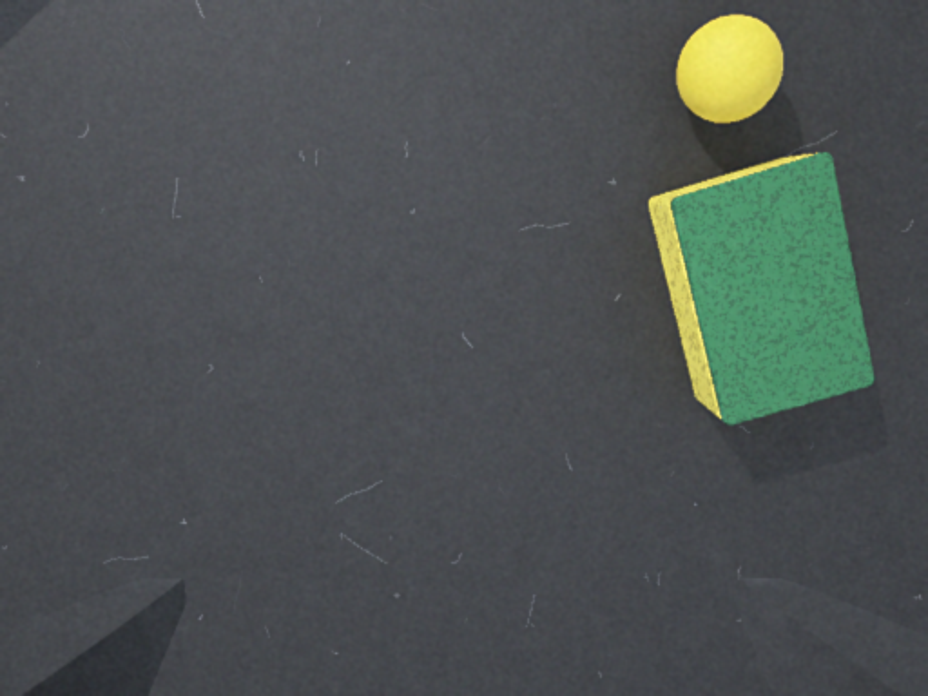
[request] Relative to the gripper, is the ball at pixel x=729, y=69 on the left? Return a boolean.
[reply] false
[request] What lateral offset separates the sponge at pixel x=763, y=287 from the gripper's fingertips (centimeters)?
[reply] I'd say 12.0 cm right.
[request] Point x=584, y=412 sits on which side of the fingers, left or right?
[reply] My answer: right.
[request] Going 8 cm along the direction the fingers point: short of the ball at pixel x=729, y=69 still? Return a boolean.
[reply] true
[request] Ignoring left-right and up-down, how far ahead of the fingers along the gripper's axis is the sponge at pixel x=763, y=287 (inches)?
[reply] Roughly 6.6 in.
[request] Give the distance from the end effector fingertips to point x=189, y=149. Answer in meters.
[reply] Something like 0.253 m.
